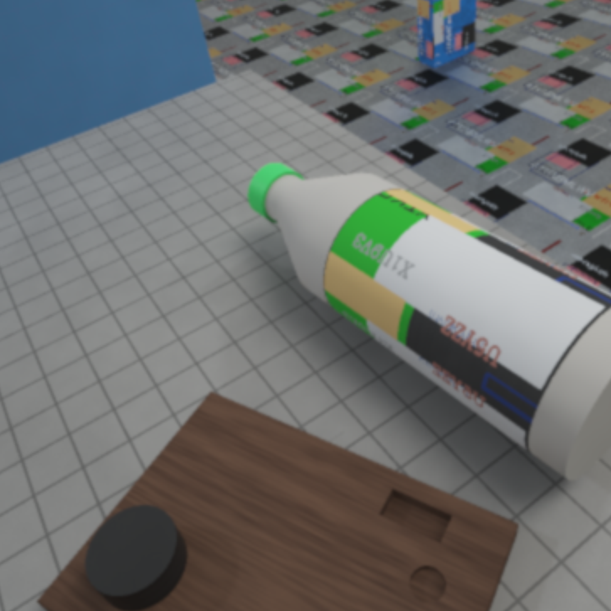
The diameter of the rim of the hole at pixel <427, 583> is 1.2 cm.
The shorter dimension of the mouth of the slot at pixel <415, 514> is 1.1 cm.
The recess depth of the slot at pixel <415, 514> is 0.5 cm.
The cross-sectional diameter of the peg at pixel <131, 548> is 3.1 cm.
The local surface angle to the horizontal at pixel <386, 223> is 13°.
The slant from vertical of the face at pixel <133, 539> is 90°.
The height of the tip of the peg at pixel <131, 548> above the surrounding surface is 1.3 cm.
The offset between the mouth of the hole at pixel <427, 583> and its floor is 0.3 cm.
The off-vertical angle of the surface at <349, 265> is 35°.
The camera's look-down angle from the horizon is 44°.
